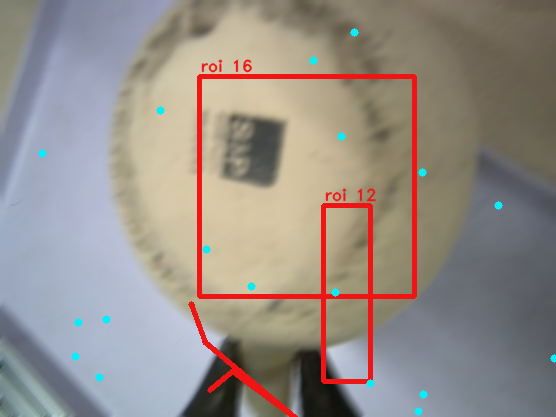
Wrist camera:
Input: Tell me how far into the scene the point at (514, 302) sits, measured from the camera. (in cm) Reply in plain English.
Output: The distance between the camera and the point at (514, 302) comes out to 11.3 cm.
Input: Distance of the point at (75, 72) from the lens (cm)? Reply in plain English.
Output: The distance between the lens and the point at (75, 72) is 15.1 cm.
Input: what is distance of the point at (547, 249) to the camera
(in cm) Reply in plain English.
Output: The photo places the point at (547, 249) at a depth of 10.9 cm.
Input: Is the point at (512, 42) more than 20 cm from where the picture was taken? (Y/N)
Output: N
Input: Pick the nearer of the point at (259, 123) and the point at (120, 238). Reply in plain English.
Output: In this photo, of the point at (259, 123) and the point at (120, 238), the one closer to the camera is the point at (259, 123).
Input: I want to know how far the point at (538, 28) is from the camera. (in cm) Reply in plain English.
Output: From the viewpoint of this photo, the point at (538, 28) is 10.4 cm away.
